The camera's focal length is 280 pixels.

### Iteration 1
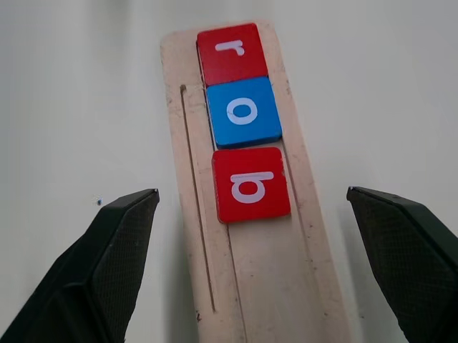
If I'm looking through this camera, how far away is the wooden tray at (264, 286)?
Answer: 10.6 centimetres

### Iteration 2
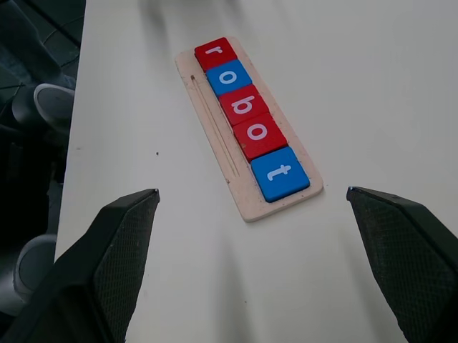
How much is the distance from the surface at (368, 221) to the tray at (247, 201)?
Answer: 9.5 centimetres
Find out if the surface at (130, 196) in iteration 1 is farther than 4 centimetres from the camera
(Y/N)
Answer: Y
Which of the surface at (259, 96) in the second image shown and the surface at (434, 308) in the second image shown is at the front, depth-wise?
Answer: the surface at (434, 308) in the second image shown
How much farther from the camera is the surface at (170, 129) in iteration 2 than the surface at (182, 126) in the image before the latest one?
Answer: 9.6 centimetres
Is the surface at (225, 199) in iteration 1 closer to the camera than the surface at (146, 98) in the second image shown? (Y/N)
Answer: Y
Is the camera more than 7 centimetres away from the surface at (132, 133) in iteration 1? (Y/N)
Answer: Y
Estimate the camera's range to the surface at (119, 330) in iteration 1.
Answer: 6.7 centimetres
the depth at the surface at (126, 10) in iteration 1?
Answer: 16.2 centimetres
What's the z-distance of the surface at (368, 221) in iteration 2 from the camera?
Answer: 9.0 centimetres
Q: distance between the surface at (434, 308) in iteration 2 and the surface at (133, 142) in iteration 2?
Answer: 20.9 centimetres
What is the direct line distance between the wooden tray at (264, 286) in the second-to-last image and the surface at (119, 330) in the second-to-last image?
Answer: 5.6 centimetres
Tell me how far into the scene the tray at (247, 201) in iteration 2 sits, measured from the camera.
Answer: 18.0 centimetres
